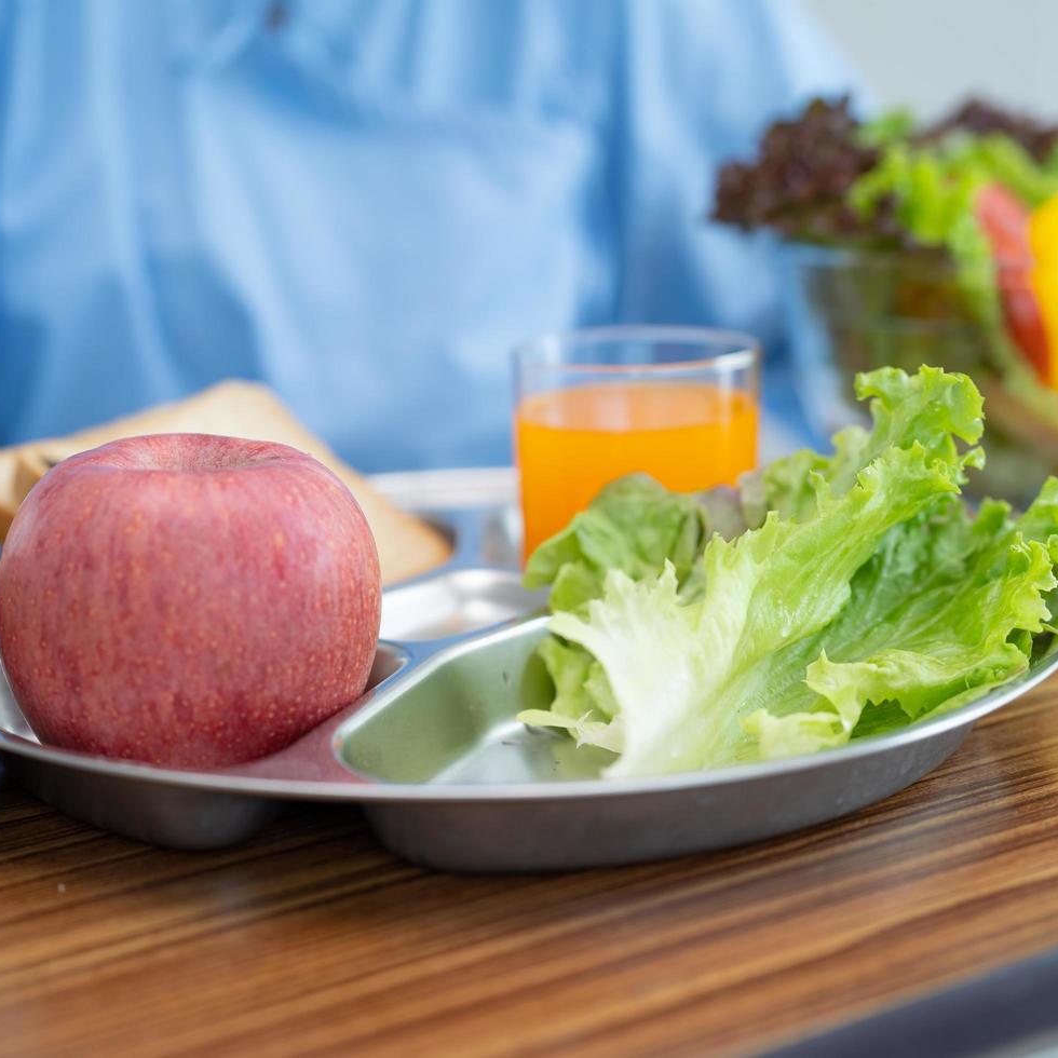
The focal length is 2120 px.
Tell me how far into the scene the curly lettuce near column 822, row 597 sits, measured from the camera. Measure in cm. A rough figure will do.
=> 48 centimeters
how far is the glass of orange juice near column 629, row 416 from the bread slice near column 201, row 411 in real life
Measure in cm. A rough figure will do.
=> 13 centimeters
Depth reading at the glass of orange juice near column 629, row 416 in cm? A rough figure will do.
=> 58 centimeters
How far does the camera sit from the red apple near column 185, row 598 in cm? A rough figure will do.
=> 44 centimeters
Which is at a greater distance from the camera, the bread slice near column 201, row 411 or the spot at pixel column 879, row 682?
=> the bread slice near column 201, row 411
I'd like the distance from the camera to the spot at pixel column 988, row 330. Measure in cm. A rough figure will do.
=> 65 centimeters
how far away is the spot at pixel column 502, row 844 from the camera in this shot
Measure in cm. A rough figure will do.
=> 43 centimeters
